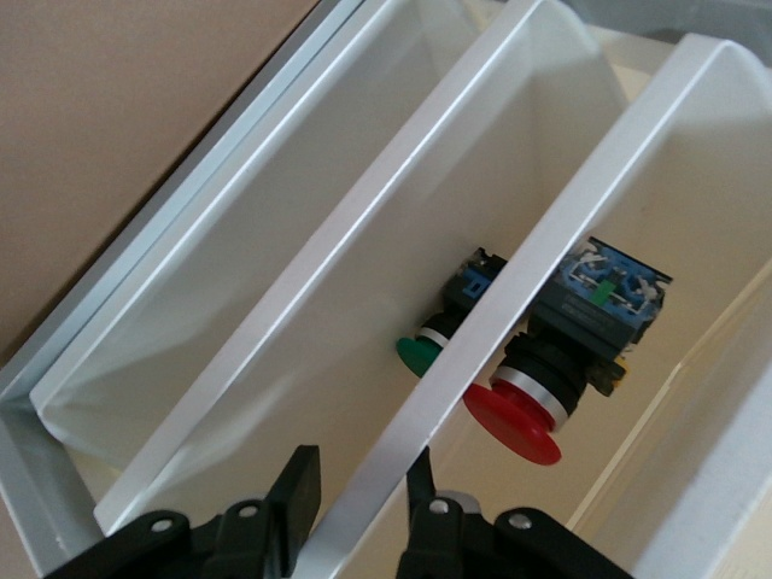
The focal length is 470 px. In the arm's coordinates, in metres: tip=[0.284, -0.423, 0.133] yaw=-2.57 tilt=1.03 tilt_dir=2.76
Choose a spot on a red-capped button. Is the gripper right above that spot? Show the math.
Red-capped button: at (549, 374)
Where the gripper would land: (283, 391)
Gap right in the picture ≈ 0.065 m
Gap up in the picture ≈ 0.021 m
Picture right, in the arm's axes = (cos(yaw), sin(yaw)) = (cos(-2.57), sin(-2.57)) = (-0.841, -0.541)
Picture up, in the arm's axes = (-sin(yaw), cos(yaw)) = (0.541, -0.841)
Move = gap right × picture right + gap up × picture up = 0.065 × (-0.841, -0.541) + 0.021 × (0.541, -0.841) = (-0.043, -0.053) m
New position = tip + move = (0.284, -0.423) + (-0.043, -0.053) = (0.241, -0.476) m
Length of the move = √((-0.043)² + (-0.053)²) = 0.068 m
Lined up (within 0.02 m)? 0.068 ≥ 0.02, so no
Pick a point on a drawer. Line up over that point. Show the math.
Drawer: at (483, 362)
Where the gripper would land: (283, 391)
Gap right in the picture ≈ 0.039 m
Gap up in the picture ≈ 0.045 m
Picture right, in the arm's axes = (cos(yaw), sin(yaw)) = (cos(-2.57), sin(-2.57)) = (-0.841, -0.541)
Picture up, in the arm's axes = (-sin(yaw), cos(yaw)) = (0.541, -0.841)
Move = gap right × picture right + gap up × picture up = 0.039 × (-0.841, -0.541) + 0.045 × (0.541, -0.841) = (-0.008, -0.059) m
New position = tip + move = (0.284, -0.423) + (-0.008, -0.059) = (0.276, -0.482) m
Length of the move = √((-0.008)² + (-0.059)²) = 0.060 m
Already lined up (within 0.02 m)? 0.060 ≥ 0.02, so no
